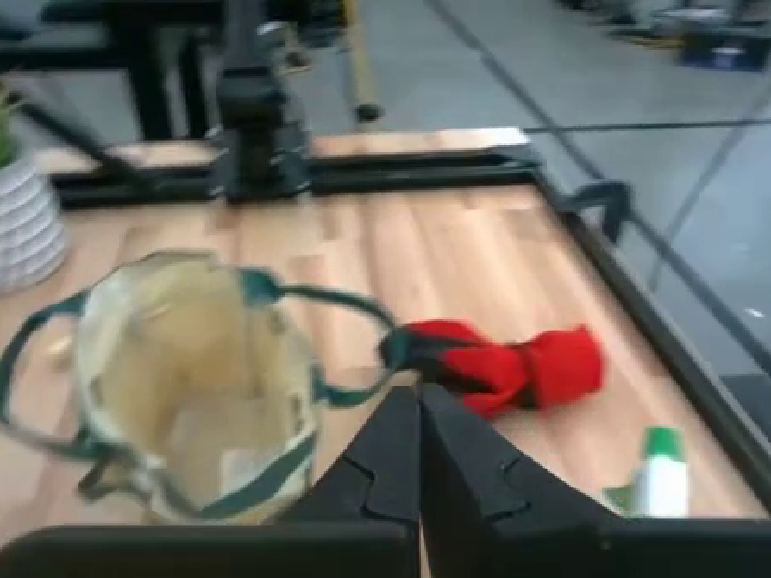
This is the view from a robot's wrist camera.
To be aimed dead at the handle seen at (81, 447), I should move in my camera view down.
Looking down the gripper's axis, the fingertips are behind the handle seen at (81, 447) by 5.9 in.
Relative to my fingers, the handle seen at (81, 447) is on my left.
